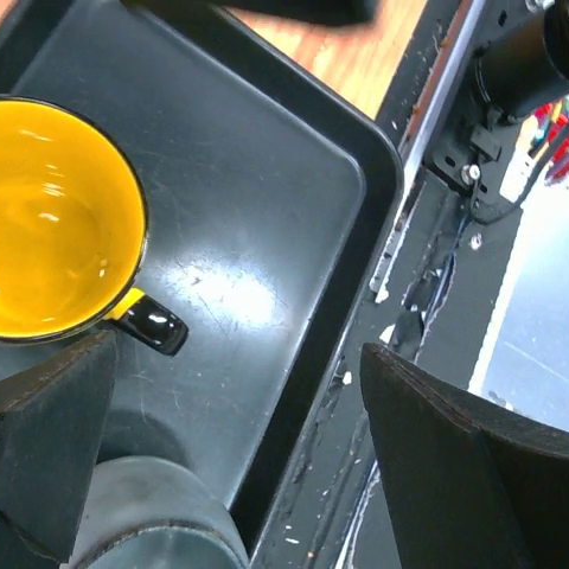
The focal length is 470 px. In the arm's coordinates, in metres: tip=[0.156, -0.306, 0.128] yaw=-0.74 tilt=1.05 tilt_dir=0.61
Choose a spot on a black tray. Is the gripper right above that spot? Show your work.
Black tray: at (272, 183)
Spot straight below the gripper: (165, 347)
Error right in the image ≈ 0.063 m
Error up in the image ≈ 0.104 m
Image right, in the arm's axes = (cos(yaw), sin(yaw)) = (cos(-0.74), sin(-0.74)) = (0.738, -0.674)
Image up, in the arm's axes = (-sin(yaw), cos(yaw)) = (0.674, 0.738)
Move = error right · image right + error up · image up = 0.063 · (0.738, -0.674) + 0.104 · (0.674, 0.738) = (0.117, 0.034) m
Target = tip + move = (0.156, -0.306) + (0.117, 0.034) = (0.273, -0.272) m
Length of the move = √(0.117² + 0.034²) = 0.122 m
Lined up (within 0.02 m)? 0.122 ≥ 0.02, so no
